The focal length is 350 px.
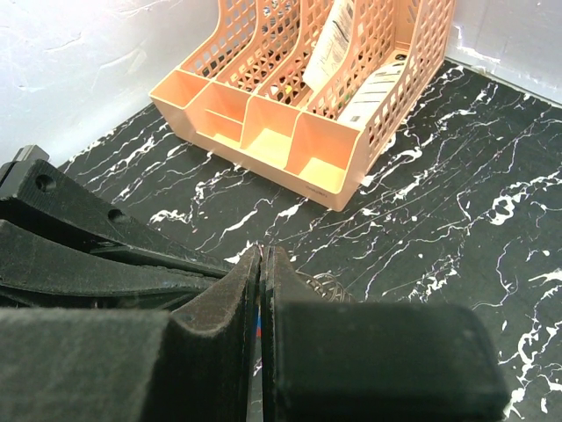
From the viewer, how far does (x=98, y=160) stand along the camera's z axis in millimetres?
601

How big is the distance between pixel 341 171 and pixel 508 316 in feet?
0.82

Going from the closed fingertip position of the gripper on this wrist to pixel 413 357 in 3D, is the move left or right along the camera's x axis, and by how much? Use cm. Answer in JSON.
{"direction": "right", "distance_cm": 2.0}

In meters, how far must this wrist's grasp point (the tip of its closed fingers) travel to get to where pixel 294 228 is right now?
0.30

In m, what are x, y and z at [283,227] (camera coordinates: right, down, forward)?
(0.002, 0.017, 0.448)

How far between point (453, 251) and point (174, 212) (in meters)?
0.37

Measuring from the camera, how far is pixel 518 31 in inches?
18.31

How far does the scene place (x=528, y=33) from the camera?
0.46m

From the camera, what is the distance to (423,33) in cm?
41.9

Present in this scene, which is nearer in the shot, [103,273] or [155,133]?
[103,273]

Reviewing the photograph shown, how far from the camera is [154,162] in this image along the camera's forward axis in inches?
22.30

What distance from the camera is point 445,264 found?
1.240ft

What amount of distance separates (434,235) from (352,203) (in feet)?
0.34

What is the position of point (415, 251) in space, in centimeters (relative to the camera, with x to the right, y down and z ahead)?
(15.3, 4.3, 39.3)

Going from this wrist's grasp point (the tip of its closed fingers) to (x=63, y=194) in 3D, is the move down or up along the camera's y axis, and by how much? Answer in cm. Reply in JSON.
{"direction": "up", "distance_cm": 2.5}

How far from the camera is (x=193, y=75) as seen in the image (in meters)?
0.51

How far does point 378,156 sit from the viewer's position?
0.47 meters

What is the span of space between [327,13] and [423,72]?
0.546ft

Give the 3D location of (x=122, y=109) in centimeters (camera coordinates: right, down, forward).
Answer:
(-29.9, -19.7, 64.5)

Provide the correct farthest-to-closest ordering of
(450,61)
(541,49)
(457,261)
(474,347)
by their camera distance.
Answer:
(450,61), (541,49), (457,261), (474,347)

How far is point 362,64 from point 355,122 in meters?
0.11

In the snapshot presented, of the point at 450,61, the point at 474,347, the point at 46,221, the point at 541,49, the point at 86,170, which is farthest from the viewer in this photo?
the point at 86,170

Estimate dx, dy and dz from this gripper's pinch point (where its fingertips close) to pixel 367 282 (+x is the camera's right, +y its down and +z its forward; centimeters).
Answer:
(10.4, 6.0, 23.7)

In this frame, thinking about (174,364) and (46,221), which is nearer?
(174,364)

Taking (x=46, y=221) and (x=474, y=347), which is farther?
(x=46, y=221)

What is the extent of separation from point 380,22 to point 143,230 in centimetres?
48.0

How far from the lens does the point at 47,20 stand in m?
0.51
